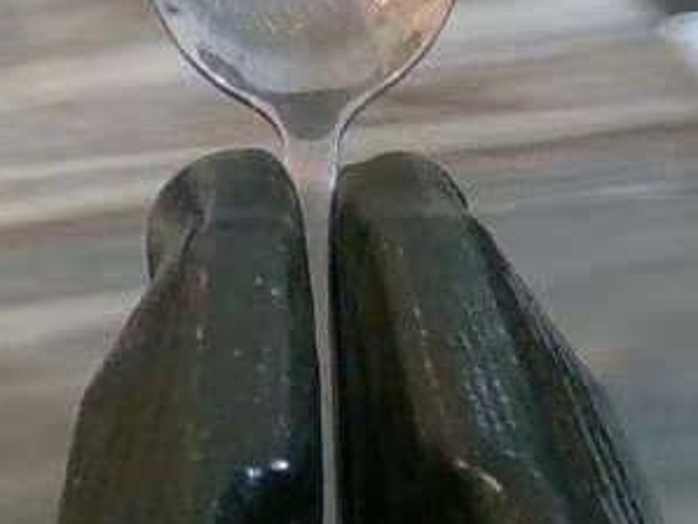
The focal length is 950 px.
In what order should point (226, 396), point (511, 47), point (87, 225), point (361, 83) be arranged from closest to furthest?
point (226, 396) → point (361, 83) → point (87, 225) → point (511, 47)

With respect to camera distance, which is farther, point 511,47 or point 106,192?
point 511,47

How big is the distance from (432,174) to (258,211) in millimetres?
22

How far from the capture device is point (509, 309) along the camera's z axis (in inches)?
2.84

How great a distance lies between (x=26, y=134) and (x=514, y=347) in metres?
0.29

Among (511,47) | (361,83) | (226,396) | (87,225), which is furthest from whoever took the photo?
(511,47)

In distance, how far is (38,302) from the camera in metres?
0.24

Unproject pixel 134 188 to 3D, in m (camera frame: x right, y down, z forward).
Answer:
(-0.067, -0.023, 0.289)

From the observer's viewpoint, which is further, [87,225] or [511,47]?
[511,47]

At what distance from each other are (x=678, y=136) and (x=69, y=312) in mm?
192

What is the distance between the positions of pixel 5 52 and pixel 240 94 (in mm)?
306

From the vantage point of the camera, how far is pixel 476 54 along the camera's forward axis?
361mm

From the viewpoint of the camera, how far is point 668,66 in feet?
1.13

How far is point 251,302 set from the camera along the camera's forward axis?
2.76 inches

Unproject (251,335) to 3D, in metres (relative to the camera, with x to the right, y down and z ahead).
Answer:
(-0.007, 0.005, 0.067)

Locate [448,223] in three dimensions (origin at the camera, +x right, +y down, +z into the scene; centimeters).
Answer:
(0.8, -0.4, 8.3)

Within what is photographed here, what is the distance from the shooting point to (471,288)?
73mm

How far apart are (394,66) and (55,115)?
24.7 cm

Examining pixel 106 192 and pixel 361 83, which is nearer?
pixel 361 83

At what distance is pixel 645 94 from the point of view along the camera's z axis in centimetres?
32.9

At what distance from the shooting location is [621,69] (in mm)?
344

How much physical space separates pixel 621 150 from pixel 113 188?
0.16m

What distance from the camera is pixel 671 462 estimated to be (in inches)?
7.87
